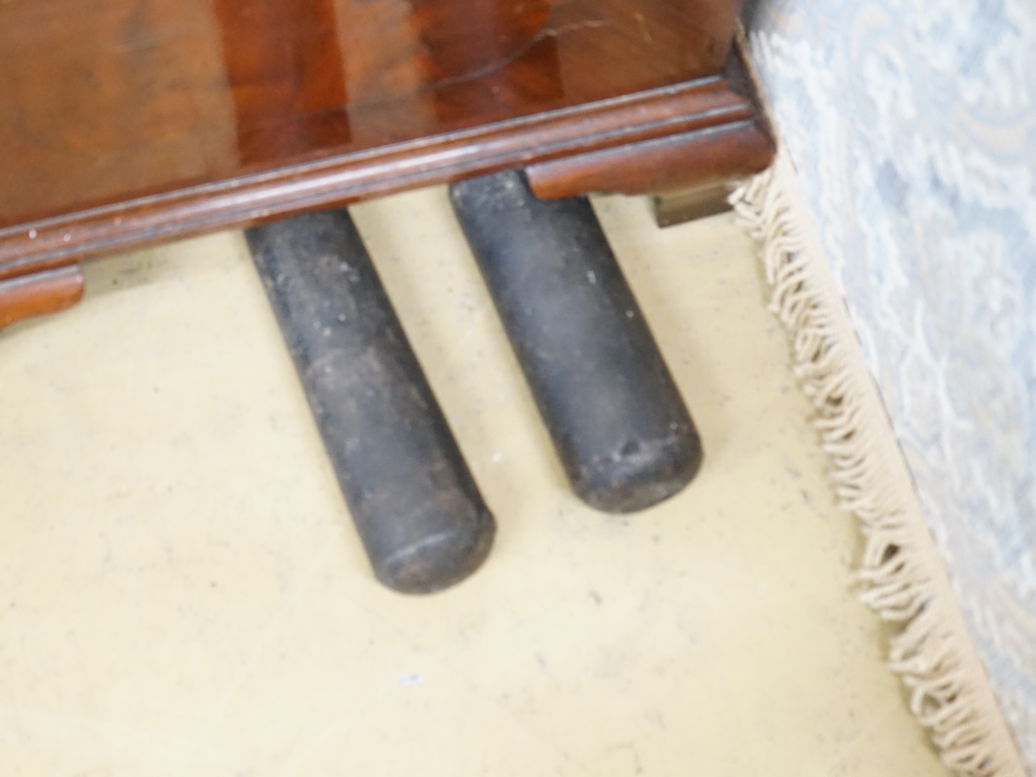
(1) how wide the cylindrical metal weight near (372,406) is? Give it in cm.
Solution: 5.3 cm
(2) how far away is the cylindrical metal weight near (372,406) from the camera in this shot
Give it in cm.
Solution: 84.7 cm
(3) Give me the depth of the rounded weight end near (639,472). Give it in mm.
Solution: 835 mm
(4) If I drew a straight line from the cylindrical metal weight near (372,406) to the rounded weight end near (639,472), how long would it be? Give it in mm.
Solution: 123 mm
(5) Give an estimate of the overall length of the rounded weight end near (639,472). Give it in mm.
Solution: 59 mm
